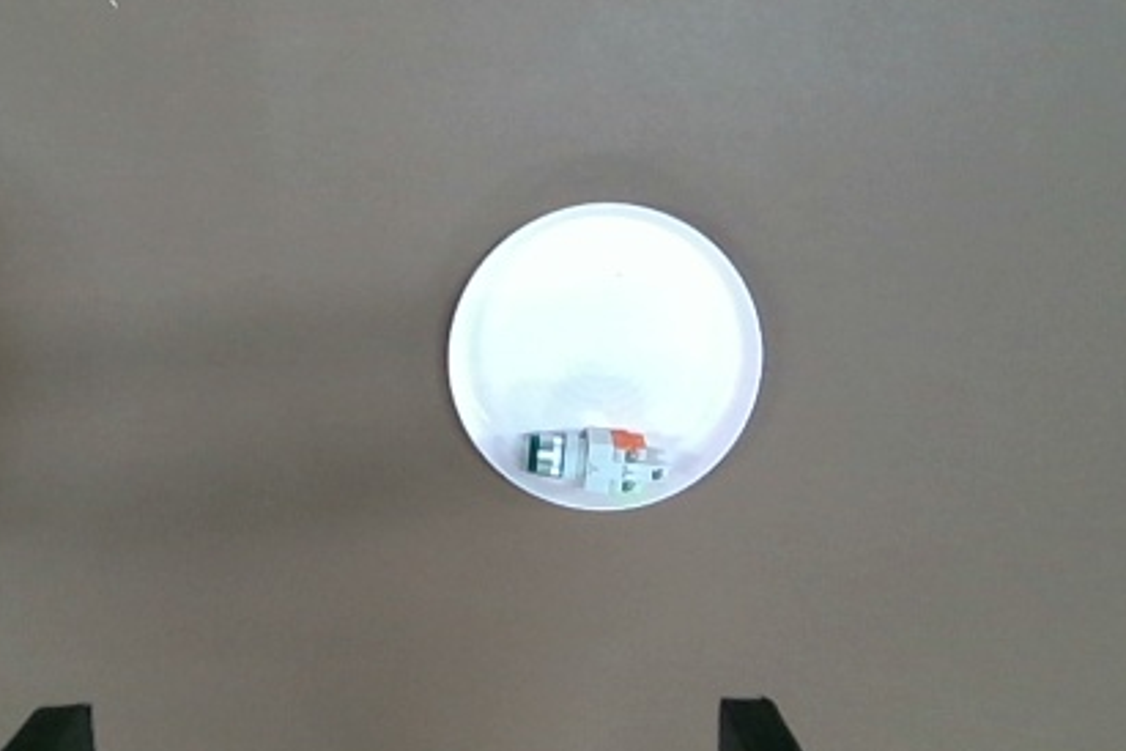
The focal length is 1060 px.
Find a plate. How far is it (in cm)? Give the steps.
Position in the image: (609, 316)
Edges: (450, 356), (762, 356)
Size in the image = 762 - 450 = 312 px
Real size: about 18.5 cm
Depth = focal length * real size / size in the image = 1060 * 18.5 / 312 = 62.9 cm
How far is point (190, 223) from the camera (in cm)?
63.8
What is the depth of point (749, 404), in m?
0.629
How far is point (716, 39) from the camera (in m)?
0.608
